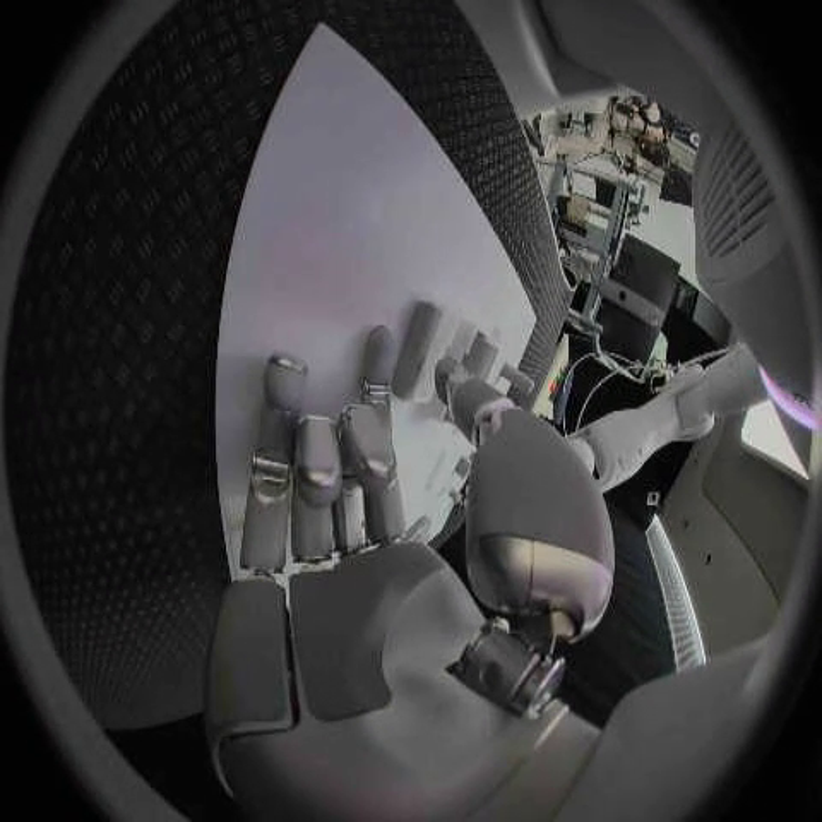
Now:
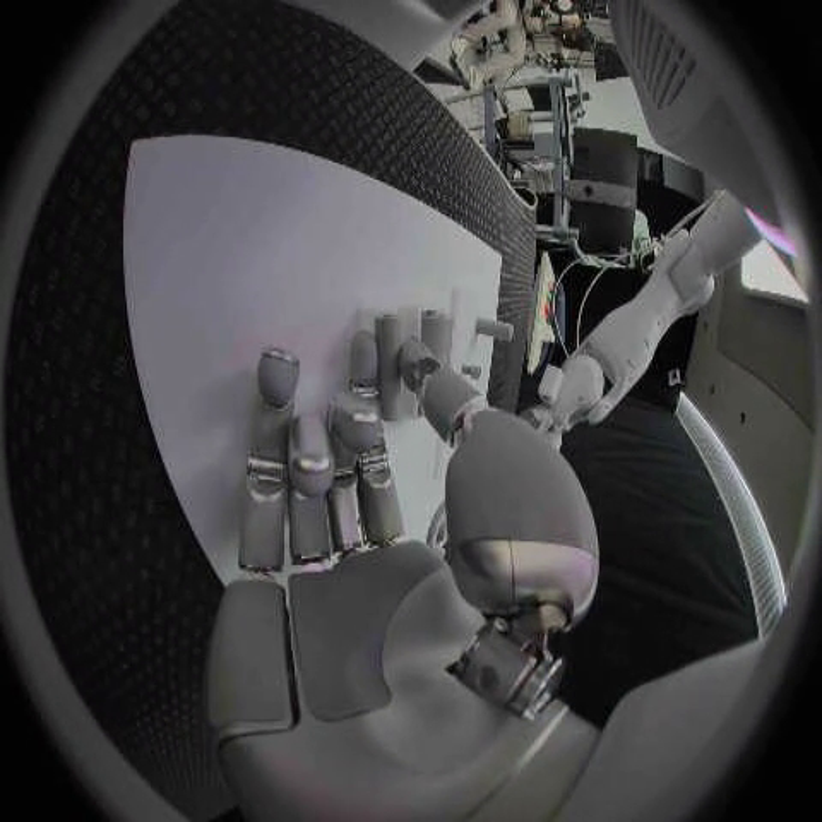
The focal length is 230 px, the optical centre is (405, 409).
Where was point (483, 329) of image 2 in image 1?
[507, 374]
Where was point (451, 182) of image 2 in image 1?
[518, 229]
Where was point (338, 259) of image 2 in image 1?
[420, 240]
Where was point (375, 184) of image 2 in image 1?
[468, 194]
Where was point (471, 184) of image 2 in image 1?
[533, 240]
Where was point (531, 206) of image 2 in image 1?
[571, 286]
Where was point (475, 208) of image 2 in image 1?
[529, 263]
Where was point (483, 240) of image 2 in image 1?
[527, 295]
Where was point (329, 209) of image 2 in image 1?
[428, 192]
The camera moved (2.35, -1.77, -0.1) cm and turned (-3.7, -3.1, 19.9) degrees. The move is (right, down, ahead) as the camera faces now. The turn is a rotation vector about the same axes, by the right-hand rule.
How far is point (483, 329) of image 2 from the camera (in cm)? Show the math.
In image 1: (507, 374)
Lens distortion: too large to triangulate
Depth by eye ≈ 25.2 cm
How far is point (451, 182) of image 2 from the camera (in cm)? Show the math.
In image 1: (518, 229)
Lens distortion: too large to triangulate
Depth by eye ≈ 17.7 cm
